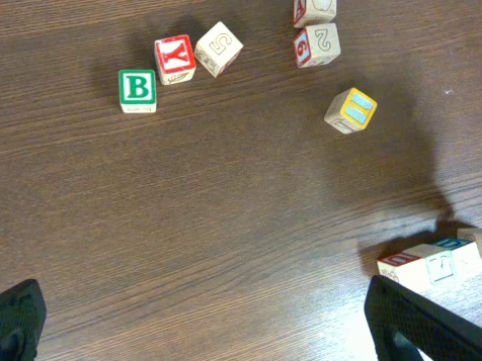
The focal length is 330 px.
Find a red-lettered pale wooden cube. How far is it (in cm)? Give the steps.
Position in the image: (173, 52)
Edge pixels: (157, 63), (194, 55)
Size in the image = sqrt((194 - 157)^2 + (63 - 55)^2) = 38 px
Actual size ≈ 3.2 cm
Depth = focal length * actual size / size in the image = 330 * 3.2 / 38 = 27.8 cm
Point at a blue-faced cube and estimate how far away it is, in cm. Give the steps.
Position in the image: (351, 109)
Edge pixels: (338, 130), (363, 93)
Size in the image = sqrt((363 - 338)^2 + (130 - 93)^2) = 45 px
Actual size ≈ 4.1 cm
Depth = focal length * actual size / size in the image = 330 * 4.1 / 45 = 30.1 cm
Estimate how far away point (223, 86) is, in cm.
31.8
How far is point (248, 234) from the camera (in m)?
0.317
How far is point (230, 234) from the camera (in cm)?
31.4
